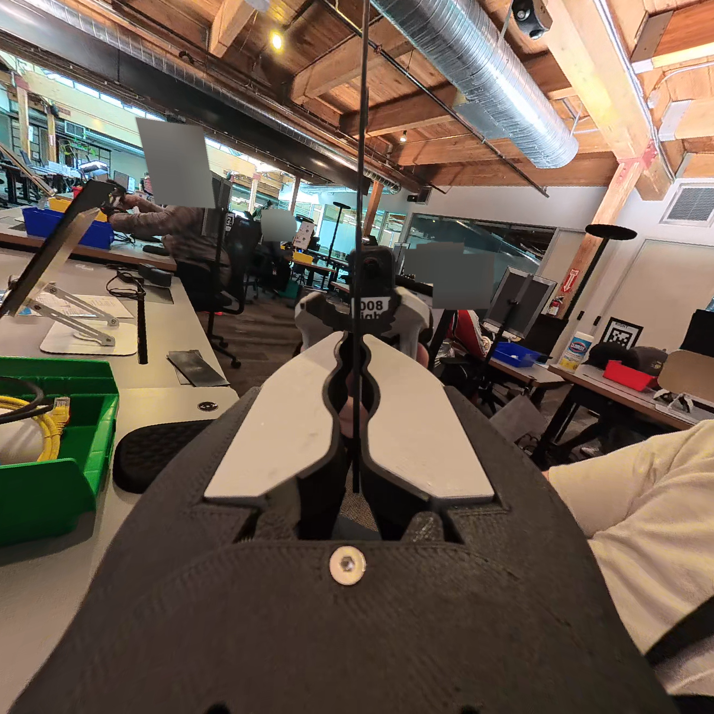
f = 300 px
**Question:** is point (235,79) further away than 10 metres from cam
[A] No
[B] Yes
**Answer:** [A] No

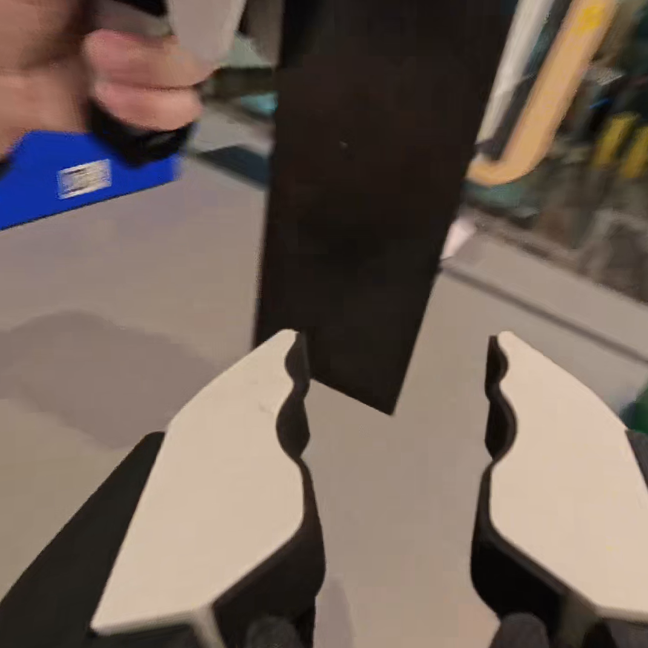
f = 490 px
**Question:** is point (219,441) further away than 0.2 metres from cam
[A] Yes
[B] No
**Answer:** [B] No

